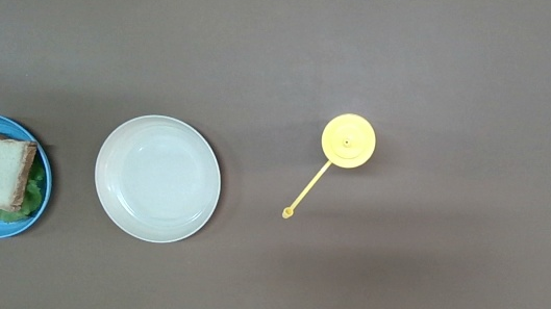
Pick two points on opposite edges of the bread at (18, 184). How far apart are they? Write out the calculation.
Real span ≈ 10.3 cm
Edge pixels: (18, 140), (18, 209)
Span in the image = 209 - 140 = 69 px
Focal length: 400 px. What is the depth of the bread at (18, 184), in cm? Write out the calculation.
Depth = focal length · real span / span in the image = 400 · 10.3 / 69 = 59.7 cm
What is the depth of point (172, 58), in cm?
62.0
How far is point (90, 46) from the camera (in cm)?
62.4
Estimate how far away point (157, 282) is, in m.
0.662
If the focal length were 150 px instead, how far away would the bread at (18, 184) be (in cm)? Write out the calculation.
Depth = focal length · real span / span in the image = 150 · 10.3 / 69 = 22.4 cm
